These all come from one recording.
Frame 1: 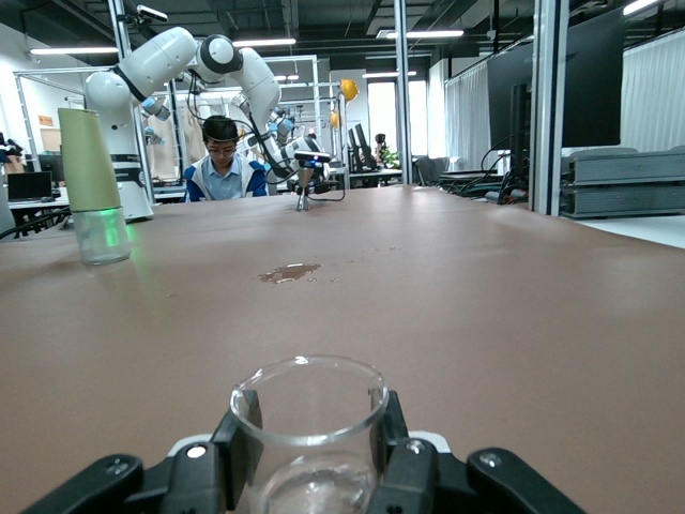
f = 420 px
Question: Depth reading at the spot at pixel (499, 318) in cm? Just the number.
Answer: 33.6

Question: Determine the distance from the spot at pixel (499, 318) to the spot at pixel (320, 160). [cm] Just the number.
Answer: 98.7

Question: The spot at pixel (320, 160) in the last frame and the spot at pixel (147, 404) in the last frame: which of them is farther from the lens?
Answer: spot at pixel (320, 160) in the last frame

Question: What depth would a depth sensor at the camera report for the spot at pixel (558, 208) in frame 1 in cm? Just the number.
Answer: 75.1

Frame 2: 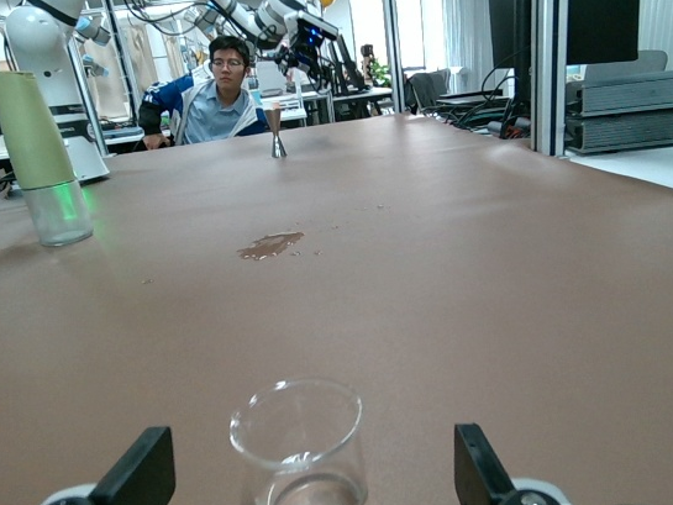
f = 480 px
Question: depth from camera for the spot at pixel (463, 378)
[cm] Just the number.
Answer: 28.1

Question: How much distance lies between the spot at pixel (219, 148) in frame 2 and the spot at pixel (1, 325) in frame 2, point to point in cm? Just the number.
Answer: 119.4

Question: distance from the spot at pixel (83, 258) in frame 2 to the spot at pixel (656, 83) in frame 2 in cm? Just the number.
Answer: 93.3

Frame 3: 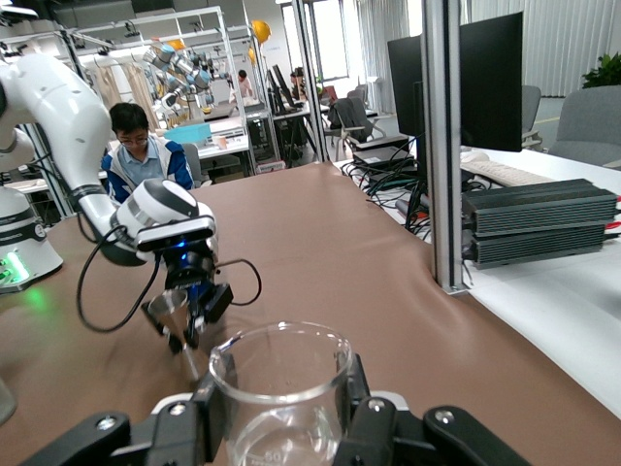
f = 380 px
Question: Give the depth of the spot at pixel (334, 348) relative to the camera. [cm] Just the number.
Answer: 15.1

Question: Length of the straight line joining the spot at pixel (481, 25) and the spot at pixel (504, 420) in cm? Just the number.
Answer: 88.2

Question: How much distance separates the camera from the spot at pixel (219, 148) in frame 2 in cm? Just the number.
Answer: 156.8

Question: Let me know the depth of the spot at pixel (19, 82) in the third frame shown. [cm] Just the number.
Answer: 64.0

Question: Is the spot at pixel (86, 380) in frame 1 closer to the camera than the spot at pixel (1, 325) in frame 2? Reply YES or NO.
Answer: YES

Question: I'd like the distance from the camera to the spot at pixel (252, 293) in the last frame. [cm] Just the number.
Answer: 77.4

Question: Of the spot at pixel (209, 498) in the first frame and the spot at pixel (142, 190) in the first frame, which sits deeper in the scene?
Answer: spot at pixel (142, 190) in the first frame

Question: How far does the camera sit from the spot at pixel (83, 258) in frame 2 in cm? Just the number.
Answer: 61.3

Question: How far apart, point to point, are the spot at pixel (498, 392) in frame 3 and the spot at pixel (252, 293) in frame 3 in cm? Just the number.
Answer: 47.8

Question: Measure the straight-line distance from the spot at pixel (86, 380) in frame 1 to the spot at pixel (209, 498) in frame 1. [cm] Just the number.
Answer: 24.4

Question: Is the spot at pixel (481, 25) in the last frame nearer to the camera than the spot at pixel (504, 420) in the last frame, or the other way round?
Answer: spot at pixel (504, 420) in the last frame

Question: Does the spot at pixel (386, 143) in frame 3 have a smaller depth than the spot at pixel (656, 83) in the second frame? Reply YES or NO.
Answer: NO

